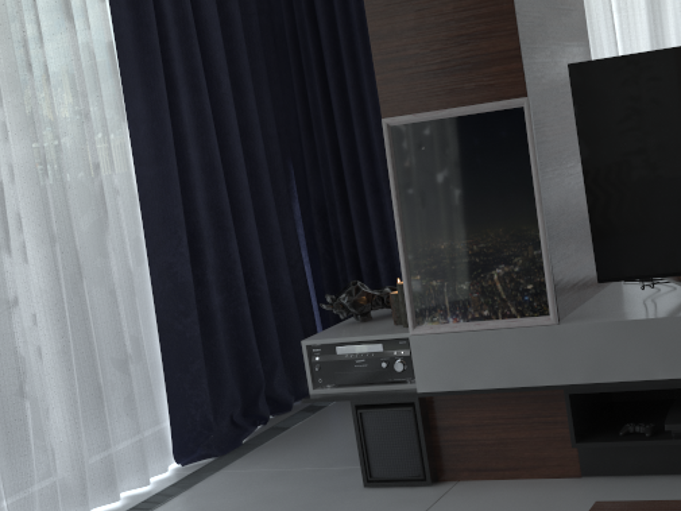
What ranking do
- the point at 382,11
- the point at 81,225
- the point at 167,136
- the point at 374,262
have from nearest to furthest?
1. the point at 382,11
2. the point at 81,225
3. the point at 167,136
4. the point at 374,262

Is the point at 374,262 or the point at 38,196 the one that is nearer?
the point at 38,196

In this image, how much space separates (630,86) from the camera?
358 centimetres

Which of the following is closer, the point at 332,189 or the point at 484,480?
the point at 484,480

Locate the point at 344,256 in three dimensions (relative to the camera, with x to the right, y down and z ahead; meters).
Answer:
(0.02, 0.01, 5.52)

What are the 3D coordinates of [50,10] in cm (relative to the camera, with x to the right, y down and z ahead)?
(-101, -86, 430)

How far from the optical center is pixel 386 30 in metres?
3.76

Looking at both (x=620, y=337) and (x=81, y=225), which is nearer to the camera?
(x=620, y=337)

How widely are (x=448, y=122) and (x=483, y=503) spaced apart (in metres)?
1.18

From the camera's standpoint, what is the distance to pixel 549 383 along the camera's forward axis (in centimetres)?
365

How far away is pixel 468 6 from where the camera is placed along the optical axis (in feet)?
11.9

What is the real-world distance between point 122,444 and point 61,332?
1.74ft

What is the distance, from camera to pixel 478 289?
3.73m

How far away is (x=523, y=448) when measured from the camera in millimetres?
3781

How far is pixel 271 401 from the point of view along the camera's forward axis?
5.32 meters

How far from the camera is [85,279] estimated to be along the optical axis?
4.39 meters

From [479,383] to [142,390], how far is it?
1.44 metres

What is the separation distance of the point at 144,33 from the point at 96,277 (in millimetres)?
993

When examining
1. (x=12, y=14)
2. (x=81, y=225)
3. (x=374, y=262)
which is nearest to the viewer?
(x=12, y=14)

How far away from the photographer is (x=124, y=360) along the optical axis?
14.6ft

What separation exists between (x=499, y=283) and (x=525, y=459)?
58 centimetres

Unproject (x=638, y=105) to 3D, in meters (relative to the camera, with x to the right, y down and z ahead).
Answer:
(0.91, -0.46, 3.58)

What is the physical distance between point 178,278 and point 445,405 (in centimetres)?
136
